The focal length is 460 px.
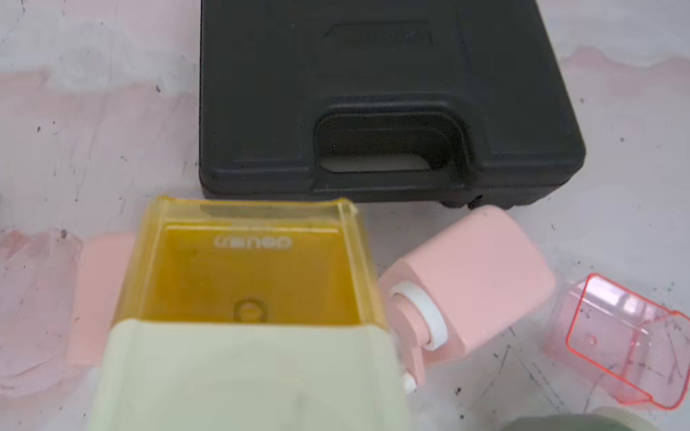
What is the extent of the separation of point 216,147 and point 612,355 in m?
0.275

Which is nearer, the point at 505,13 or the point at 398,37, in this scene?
the point at 398,37

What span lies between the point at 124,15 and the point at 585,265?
15.44 inches

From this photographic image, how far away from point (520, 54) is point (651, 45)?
0.179 meters

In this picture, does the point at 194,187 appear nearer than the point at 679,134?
Yes

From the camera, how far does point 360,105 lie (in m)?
0.289

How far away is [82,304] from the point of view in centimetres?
20.2

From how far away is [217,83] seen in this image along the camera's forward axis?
10.79 inches

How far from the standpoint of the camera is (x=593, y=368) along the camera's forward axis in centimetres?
32.6

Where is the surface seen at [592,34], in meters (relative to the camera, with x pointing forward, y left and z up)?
(0.429, -0.195, 0.141)

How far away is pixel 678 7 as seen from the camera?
457 mm

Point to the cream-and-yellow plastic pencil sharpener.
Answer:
(237,378)

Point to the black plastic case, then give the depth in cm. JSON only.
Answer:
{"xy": [379, 60], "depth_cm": 30.1}

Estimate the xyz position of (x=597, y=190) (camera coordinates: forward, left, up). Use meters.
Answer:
(0.374, -0.173, 0.017)

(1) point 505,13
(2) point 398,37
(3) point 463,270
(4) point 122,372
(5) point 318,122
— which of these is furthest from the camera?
(1) point 505,13

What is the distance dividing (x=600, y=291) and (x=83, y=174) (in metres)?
0.362

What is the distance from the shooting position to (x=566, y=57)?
0.416 meters

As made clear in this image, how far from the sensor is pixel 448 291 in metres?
0.242

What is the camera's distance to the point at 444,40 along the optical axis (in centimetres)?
31.5
